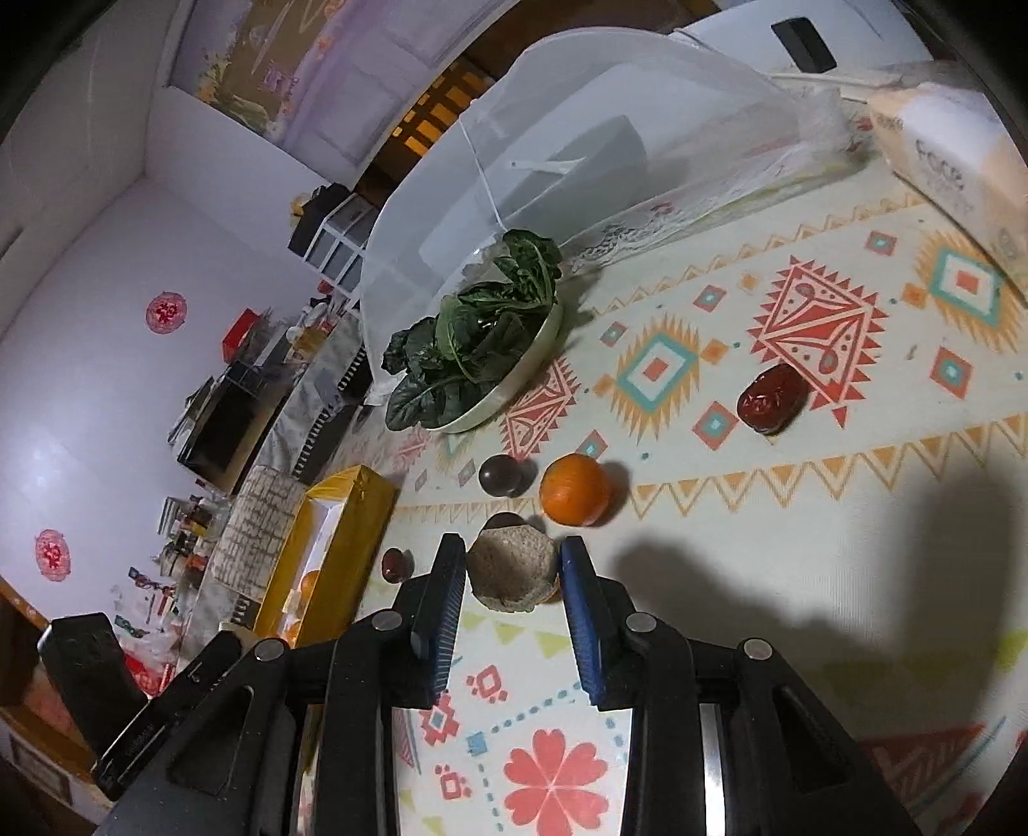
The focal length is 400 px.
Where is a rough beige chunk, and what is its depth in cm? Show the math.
Location: (512, 564)
Edges: (510, 526), (514, 611)
Size in pixels = sqrt((514 - 510)^2 + (611 - 526)^2) = 85 px
Physical size: about 2.6 cm
Distance from the camera = focal length * physical size / size in pixels = 400 * 2.6 / 85 = 12.2 cm
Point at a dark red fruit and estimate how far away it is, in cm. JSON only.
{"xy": [776, 396], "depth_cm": 11.9}
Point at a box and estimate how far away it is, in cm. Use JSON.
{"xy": [340, 521], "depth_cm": 31.8}
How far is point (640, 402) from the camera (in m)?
0.195
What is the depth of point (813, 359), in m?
0.126
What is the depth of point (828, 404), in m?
0.114
